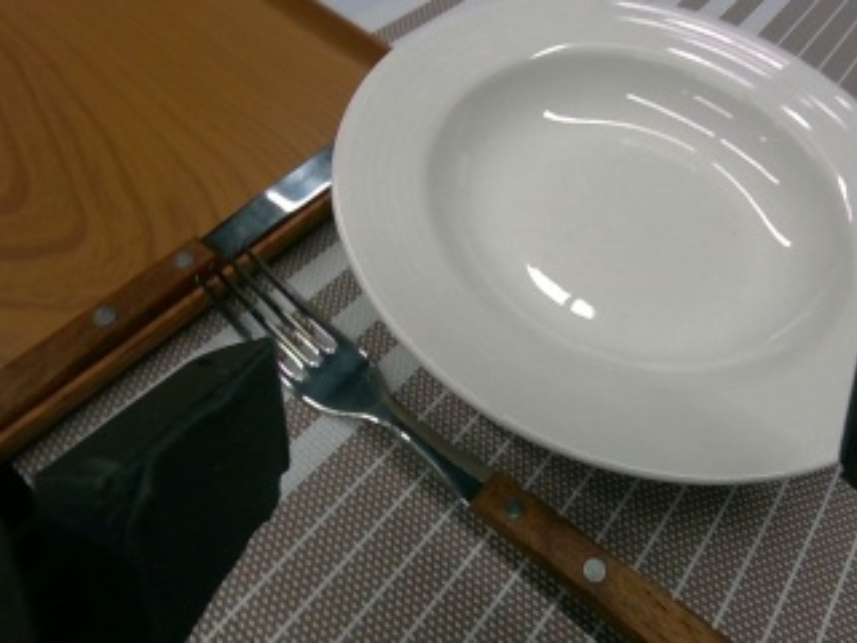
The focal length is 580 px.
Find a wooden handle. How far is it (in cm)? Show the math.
Position in the image: (630, 601)
Endpoints: (579, 596), (609, 555)
Span in pixels = sqrt((609 - 579)**2 + (596 - 555)**2) = 51 px
Real span ~ 1.3 cm
Distance = focal length * real span / span in pixels = 580 * 1.3 / 51 = 14.8 cm
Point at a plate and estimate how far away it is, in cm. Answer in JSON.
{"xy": [644, 231], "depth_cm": 22.3}
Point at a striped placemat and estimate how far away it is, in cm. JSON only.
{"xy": [370, 566], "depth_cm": 15.6}
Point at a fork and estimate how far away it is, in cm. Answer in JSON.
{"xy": [328, 373], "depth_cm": 18.1}
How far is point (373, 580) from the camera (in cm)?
15.5
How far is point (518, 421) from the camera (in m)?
0.145
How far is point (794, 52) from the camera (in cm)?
31.0
